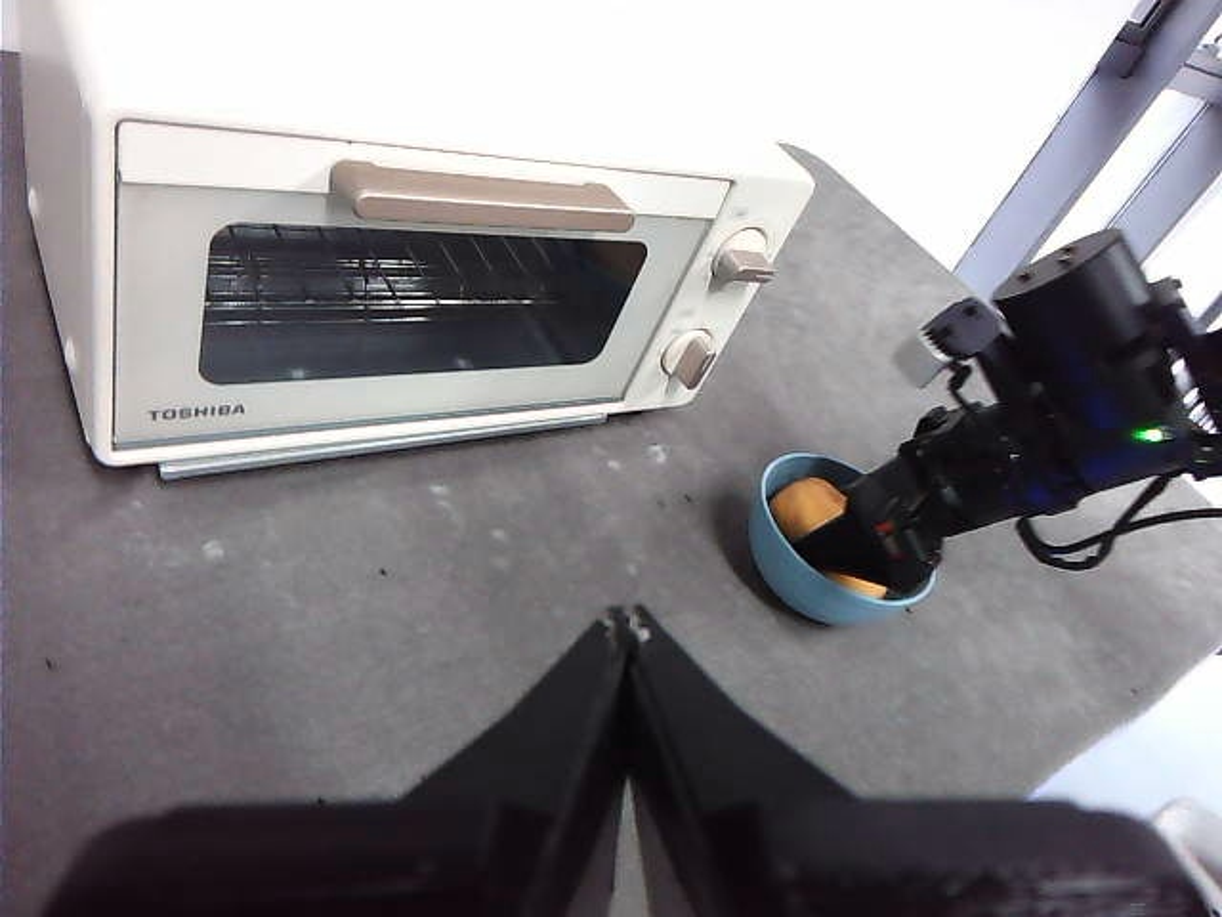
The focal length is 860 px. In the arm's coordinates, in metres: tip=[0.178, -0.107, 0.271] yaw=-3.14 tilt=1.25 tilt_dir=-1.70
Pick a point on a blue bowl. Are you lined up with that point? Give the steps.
Blue bowl: pixel (793, 575)
Where the gripper would land if lowered straight down: below the picture
Error right in the picture ≈ 0.188 m
Error up in the picture ≈ 0.268 m
Picture right, in the arm's axes = (cos(yaw), sin(yaw)) = (cos(-3.14), sin(-3.14)) = (-1.000, -0.002)
Picture up, in the arm's axes = (-sin(yaw), cos(yaw)) = (0.002, -1.000)
Move = error right × picture right + error up × picture up = 0.188 × (-1.000, -0.002) + 0.268 × (0.002, -1.000) = (-0.187, -0.268) m
Goal = tip + move = (0.178, -0.107) + (-0.187, -0.268) = (-0.009, -0.375) m
Distance to move = √((-0.187)² + (-0.268)²) = 0.327 m
Lined up (within 0.02 m)? 0.327 ≥ 0.02, so no
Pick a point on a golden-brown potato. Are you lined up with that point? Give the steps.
Golden-brown potato: pixel (812, 509)
Where the gripper would land if lowered straight down: below the picture
Error right in the picture ≈ 0.200 m
Error up in the picture ≈ 0.313 m
Picture right, in the arm's axes = (cos(yaw), sin(yaw)) = (cos(-3.14), sin(-3.14)) = (-1.000, -0.002)
Picture up, in the arm's axes = (-sin(yaw), cos(yaw)) = (0.002, -1.000)
Move = error right × picture right + error up × picture up = 0.200 × (-1.000, -0.002) + 0.313 × (0.002, -1.000) = (-0.199, -0.313) m
Goal = tip + move = (0.178, -0.107) + (-0.199, -0.313) = (-0.021, -0.420) m
Distance to move = √((-0.199)² + (-0.313)²) = 0.371 m
Lined up (within 0.02 m)? 0.371 ≥ 0.02, so no
